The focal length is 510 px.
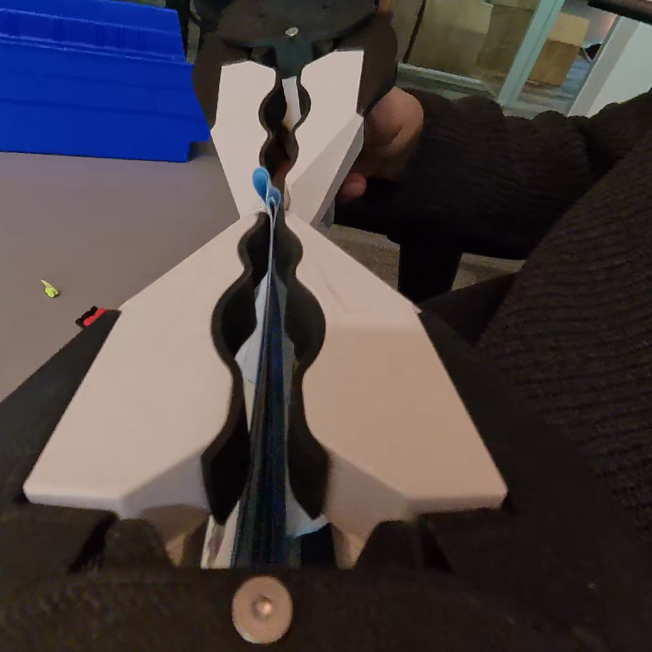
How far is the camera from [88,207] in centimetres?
39.2

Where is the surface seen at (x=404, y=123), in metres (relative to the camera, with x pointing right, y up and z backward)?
(0.048, 0.132, -0.319)

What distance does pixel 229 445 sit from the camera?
0.07 metres

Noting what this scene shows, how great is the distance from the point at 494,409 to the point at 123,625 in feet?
0.18

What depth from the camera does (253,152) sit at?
18.0 centimetres

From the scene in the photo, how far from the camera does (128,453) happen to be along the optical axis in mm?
70

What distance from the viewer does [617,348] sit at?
0.21 meters

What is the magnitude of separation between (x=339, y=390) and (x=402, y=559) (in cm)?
2.6

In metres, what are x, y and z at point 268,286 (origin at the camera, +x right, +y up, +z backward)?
(-0.016, 0.011, -0.133)

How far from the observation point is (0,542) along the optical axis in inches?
2.33

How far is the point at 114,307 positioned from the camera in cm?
32.1

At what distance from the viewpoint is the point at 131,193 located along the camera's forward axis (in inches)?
16.63

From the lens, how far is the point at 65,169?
423 millimetres

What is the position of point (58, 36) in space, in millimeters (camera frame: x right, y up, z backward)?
(-309, 334, -516)
